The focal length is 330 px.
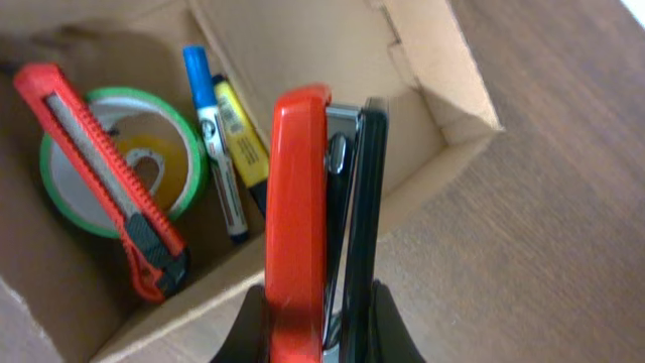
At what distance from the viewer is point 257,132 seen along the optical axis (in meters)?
0.24

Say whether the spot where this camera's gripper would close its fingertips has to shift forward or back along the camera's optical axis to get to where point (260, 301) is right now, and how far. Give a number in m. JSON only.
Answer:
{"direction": "back", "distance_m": 0.020}

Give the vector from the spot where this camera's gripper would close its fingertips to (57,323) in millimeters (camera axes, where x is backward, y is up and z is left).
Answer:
(-63, -35, 127)

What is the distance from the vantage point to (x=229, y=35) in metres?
0.24

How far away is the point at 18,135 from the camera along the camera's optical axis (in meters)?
0.20

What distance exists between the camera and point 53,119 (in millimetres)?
178

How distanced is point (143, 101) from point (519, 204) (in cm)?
31.7

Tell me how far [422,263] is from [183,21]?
27.5 cm

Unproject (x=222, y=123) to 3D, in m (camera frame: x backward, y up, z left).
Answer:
(-0.226, 0.039, 0.067)

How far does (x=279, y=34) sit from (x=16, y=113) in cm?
18.1

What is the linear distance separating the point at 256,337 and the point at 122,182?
16.2 cm

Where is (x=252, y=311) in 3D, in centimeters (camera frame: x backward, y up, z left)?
(-7.1, -2.9, 1.5)

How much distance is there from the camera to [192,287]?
0.20 meters

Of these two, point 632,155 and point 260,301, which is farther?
point 632,155

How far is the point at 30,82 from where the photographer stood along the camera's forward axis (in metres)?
0.17

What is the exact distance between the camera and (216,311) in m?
0.26

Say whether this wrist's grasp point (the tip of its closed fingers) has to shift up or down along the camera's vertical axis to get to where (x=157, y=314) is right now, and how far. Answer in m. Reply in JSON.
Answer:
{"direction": "down", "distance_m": 0.039}

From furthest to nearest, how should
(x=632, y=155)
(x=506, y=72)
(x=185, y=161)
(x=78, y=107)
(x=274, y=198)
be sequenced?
(x=632, y=155) → (x=506, y=72) → (x=185, y=161) → (x=78, y=107) → (x=274, y=198)

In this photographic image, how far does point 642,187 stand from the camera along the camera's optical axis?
32.4cm

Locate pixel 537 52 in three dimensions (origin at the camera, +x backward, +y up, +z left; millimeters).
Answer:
(-295, 116, -199)

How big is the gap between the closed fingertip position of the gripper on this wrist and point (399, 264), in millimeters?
204

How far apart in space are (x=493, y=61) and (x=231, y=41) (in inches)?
8.83

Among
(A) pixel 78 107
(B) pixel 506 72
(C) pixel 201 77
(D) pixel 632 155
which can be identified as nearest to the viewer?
(A) pixel 78 107

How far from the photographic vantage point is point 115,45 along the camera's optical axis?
23.5 cm

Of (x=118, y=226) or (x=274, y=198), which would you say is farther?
(x=118, y=226)
